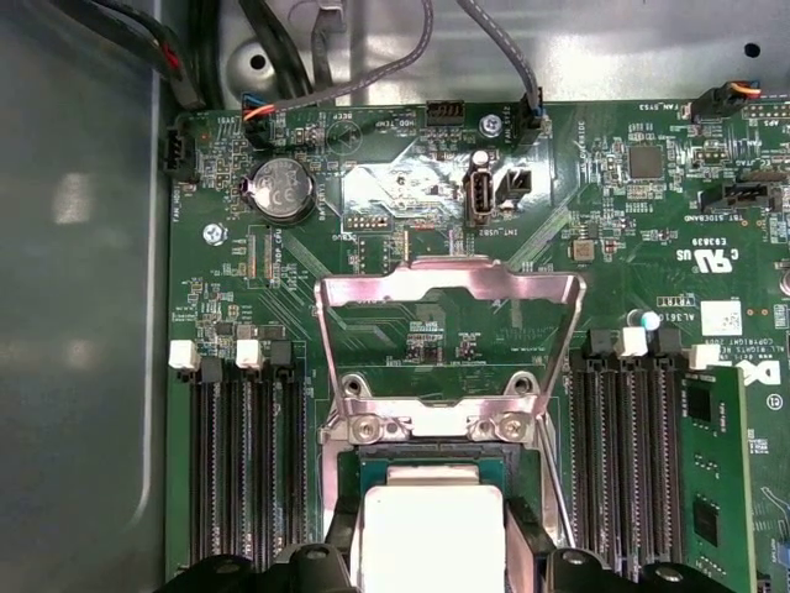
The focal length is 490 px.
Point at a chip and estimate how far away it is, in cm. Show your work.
Pixel: (646, 161)
Endpoints: (628, 163), (662, 163)
Size in the image = 662 − 628 = 34 px
True size ≈ 1.1 cm
Depth = focal length × true size / size in the image = 490 × 1.1 / 34 = 15.9 cm
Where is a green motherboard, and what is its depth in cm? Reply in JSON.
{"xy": [605, 200], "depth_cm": 16.4}
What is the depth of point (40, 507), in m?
0.111
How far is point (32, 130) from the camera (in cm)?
11.0
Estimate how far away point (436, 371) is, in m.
0.161
